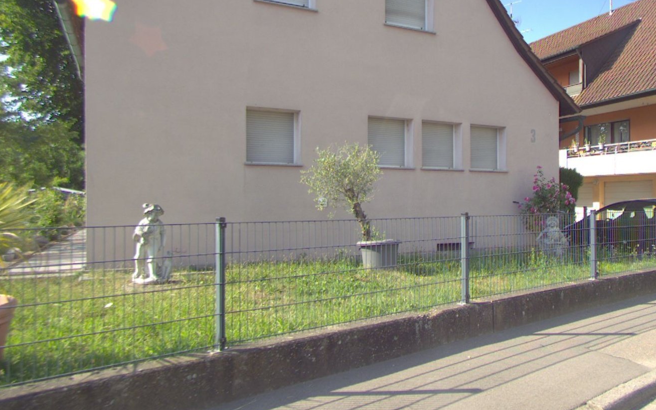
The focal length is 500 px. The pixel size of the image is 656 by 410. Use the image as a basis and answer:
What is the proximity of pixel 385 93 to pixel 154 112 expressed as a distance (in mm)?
4228

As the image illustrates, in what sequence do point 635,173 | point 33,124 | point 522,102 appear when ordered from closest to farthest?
point 522,102
point 33,124
point 635,173

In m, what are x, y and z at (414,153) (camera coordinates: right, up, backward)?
(1.78, 1.01, -10.07)

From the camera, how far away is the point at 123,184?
26.8ft

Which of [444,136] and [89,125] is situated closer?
[89,125]

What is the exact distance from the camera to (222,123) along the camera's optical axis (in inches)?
340

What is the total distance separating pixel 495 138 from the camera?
36.3 feet

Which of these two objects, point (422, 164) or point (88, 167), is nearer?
point (88, 167)

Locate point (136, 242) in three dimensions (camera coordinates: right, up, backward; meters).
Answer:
(-2.45, -0.46, -6.72)

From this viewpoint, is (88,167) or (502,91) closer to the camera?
(88,167)

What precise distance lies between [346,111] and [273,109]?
1.39 m

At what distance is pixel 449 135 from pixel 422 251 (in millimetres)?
2554

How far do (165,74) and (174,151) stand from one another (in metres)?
1.21

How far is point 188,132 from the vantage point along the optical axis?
27.8ft

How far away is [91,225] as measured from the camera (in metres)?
8.01

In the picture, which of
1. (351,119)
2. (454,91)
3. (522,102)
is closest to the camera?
(351,119)

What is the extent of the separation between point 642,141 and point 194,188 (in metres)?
17.3

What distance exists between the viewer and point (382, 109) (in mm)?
9705

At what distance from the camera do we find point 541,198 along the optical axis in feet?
34.4

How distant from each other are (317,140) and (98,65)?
3.68 metres

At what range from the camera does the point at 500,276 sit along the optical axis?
23.2 ft

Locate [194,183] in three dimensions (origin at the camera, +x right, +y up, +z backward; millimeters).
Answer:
(-2192, 340, -8533)

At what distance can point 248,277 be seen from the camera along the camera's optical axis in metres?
7.05
